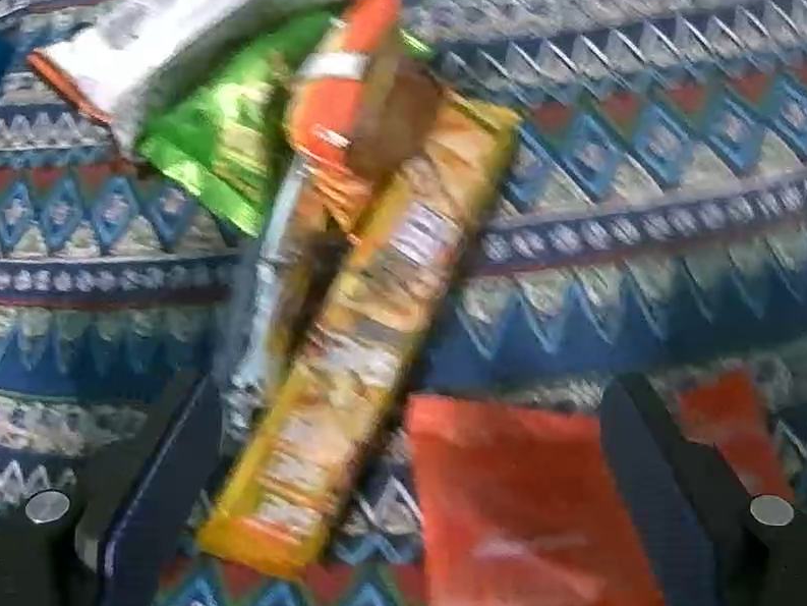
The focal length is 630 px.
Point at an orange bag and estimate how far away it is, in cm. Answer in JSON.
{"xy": [535, 559], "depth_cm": 19.2}
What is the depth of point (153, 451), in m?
0.086
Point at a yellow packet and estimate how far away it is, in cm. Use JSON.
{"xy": [286, 490], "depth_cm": 22.3}
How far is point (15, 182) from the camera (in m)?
0.337
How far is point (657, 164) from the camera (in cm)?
29.7
